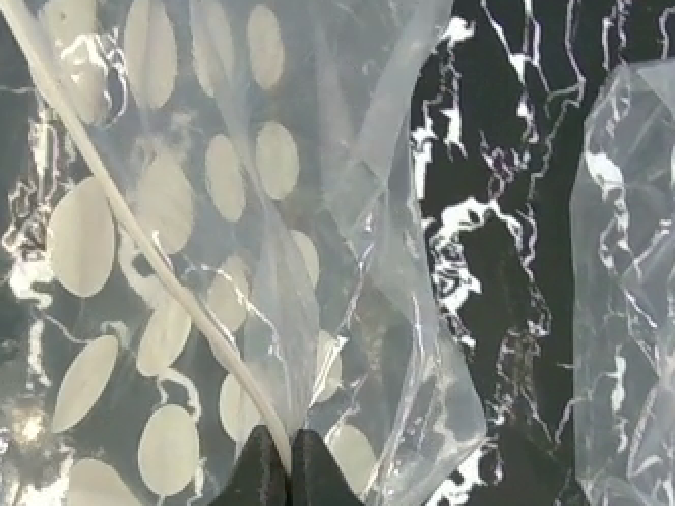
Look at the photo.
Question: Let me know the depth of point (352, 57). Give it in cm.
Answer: 32.4 cm

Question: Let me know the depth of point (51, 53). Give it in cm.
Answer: 28.4 cm

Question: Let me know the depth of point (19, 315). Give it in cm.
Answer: 28.5 cm

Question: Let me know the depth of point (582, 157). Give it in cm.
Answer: 38.5 cm

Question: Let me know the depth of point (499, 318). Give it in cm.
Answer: 37.5 cm

